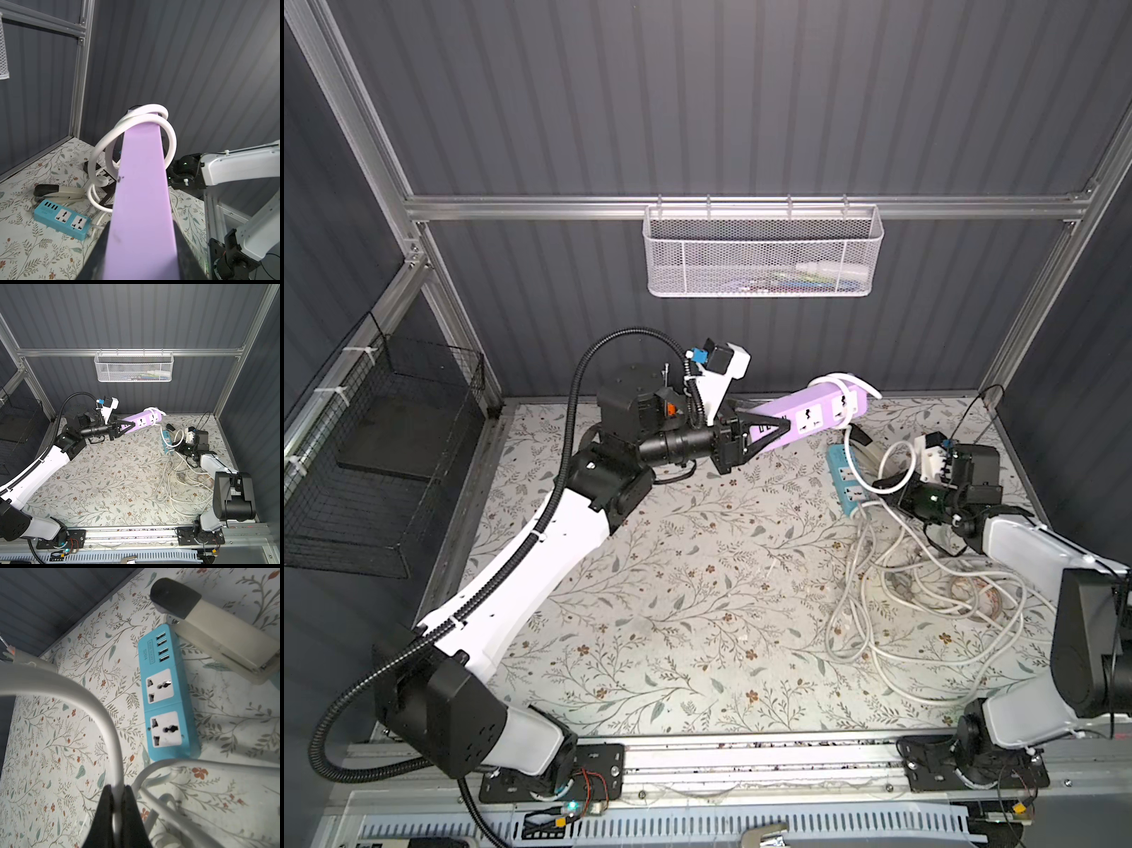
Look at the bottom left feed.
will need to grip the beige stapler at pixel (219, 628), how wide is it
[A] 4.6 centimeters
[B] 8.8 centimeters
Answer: A
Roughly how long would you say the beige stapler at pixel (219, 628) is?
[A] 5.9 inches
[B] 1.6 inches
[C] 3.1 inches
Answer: A
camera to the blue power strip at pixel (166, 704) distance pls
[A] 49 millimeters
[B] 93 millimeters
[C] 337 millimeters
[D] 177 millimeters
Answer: D
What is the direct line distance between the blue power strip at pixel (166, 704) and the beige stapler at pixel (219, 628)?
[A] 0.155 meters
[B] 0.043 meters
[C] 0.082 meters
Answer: C
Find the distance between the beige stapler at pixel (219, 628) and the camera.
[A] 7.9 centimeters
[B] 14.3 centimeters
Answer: B
